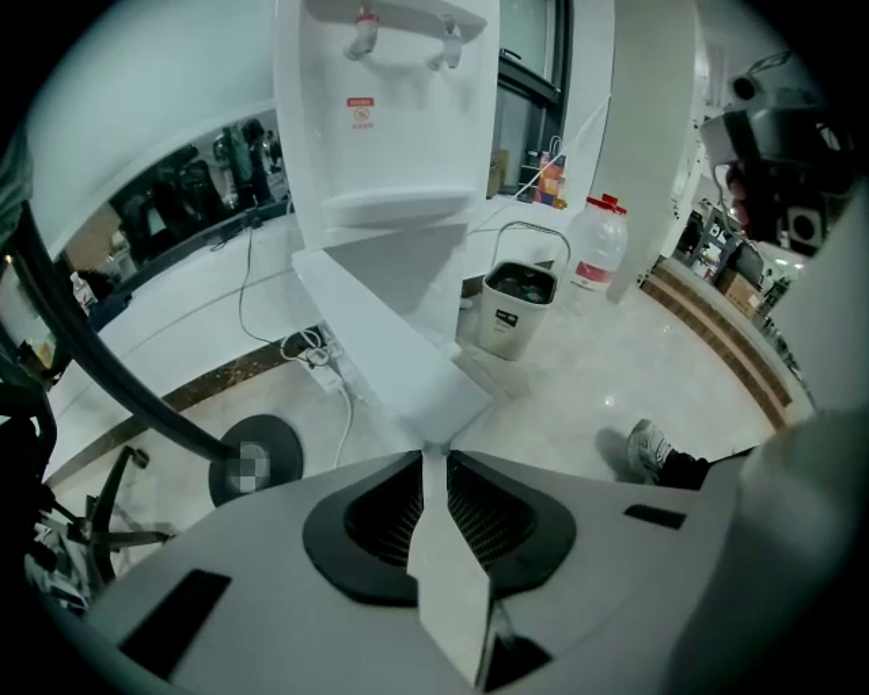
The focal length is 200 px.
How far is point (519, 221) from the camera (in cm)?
45.7
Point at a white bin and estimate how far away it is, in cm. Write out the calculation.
Location: (511, 319)
Edge pixels: (483, 296), (540, 320)
Size in pixels = √((540 - 483)² + (320 - 296)²) = 62 px
Actual size ≈ 16.4 cm
Distance = focal length · actual size / size in pixels = 200 · 16.4 / 62 = 52.9 cm
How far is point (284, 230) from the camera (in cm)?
38.5
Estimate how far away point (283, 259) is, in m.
0.418
